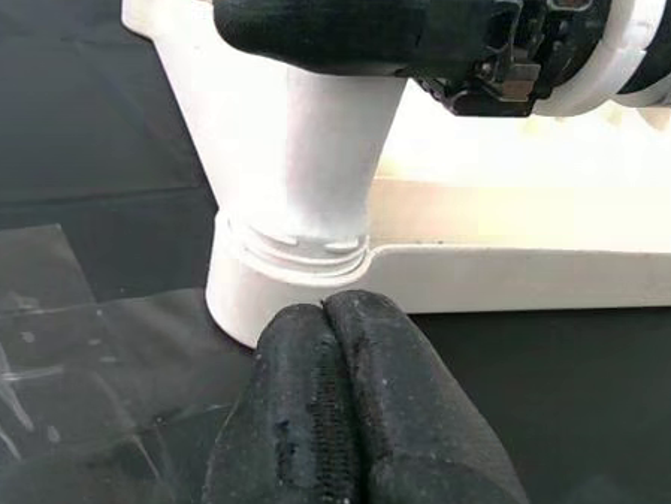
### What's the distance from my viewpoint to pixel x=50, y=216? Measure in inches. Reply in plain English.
In camera coordinates, pixel x=50, y=216 has a depth of 9.4 in.

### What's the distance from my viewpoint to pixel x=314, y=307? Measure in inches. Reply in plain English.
In camera coordinates, pixel x=314, y=307 has a depth of 3.6 in.

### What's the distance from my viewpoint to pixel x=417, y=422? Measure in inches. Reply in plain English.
In camera coordinates, pixel x=417, y=422 has a depth of 2.5 in.

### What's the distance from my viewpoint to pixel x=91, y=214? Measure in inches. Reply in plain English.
In camera coordinates, pixel x=91, y=214 has a depth of 9.7 in.

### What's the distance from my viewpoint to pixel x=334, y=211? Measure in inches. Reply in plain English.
In camera coordinates, pixel x=334, y=211 has a depth of 6.9 in.

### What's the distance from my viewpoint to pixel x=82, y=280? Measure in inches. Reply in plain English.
In camera coordinates, pixel x=82, y=280 has a depth of 8.4 in.

